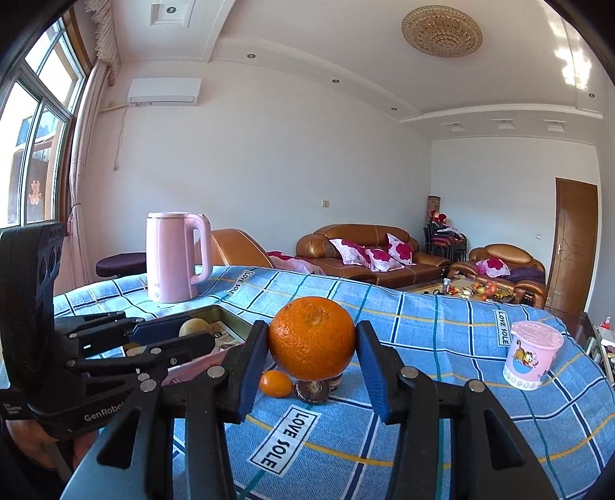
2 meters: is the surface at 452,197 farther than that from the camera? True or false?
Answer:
True
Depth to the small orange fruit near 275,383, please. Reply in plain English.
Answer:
The depth is 0.249 meters.
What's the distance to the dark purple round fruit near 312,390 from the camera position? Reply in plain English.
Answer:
Estimated at 0.246 meters.
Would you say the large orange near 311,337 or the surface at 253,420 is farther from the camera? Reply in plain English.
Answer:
The surface at 253,420 is further away.
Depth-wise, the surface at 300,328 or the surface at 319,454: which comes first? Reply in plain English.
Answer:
The surface at 300,328 is in front.
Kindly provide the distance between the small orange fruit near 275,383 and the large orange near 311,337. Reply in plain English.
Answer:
Close to 0.185 meters.
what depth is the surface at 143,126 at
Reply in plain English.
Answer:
The depth is 1.661 meters.
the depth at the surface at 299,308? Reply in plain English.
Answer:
Estimated at 0.113 meters.
